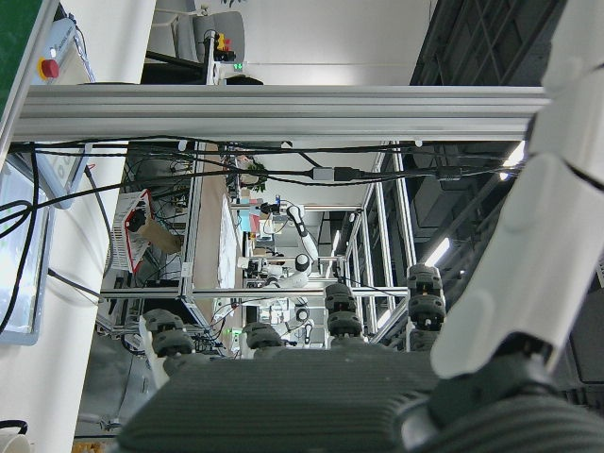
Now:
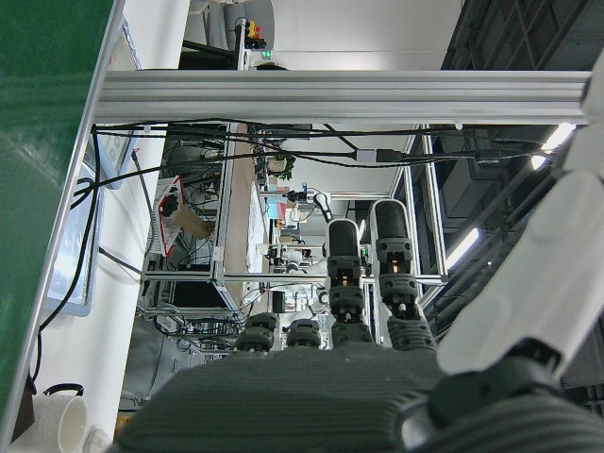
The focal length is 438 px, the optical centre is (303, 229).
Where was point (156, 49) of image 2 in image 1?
[115, 61]
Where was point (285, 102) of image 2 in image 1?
[237, 118]
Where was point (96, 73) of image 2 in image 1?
[17, 87]
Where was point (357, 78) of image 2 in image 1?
[313, 93]
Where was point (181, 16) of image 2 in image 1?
[144, 28]
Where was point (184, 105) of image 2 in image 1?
[128, 121]
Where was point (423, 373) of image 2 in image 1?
on the gripper
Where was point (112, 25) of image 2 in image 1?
[39, 35]
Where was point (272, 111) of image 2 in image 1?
[223, 128]
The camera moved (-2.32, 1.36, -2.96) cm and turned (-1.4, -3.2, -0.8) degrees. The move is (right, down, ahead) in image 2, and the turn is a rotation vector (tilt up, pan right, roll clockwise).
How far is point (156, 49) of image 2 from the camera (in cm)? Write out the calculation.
Match in image 1: (115, 61)
Lens distortion: small
Corrected for the turn = (115, 61) rotated by (1.4, 3.2, 0.8) degrees = (144, 50)
Disparity in x = 144 − 156 = -12 px
Pixels from centre = 144 − 303 = -159 px
Depth = (focal length × move right − pixels from centre × move ahead) ÷ disparity = (438 × (-2.32) − (-159) × (-2.96)) ÷ (-12) = (-1016.16 − 470.64) ÷ (-12) = -1486.8 ÷ (-12) = 123.9 cm
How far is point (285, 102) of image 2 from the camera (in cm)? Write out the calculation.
Match in image 1: (237, 118)
Lens distortion: small
Corrected for the turn = (237, 118) rotated by (1.4, 3.2, 0.8) degrees = (263, 107)
Disparity in x = 263 − 285 = -22 px
Pixels from centre = 263 − 303 = -40 px
Depth = (focal length × move right − pixels from centre × move ahead) ÷ disparity = (438 × (-2.32) − (-40) × (-2.96)) ÷ (-22) = (-1016.16 − 118.4) ÷ (-22) = -1134.56 ÷ (-22) = 51.6 cm
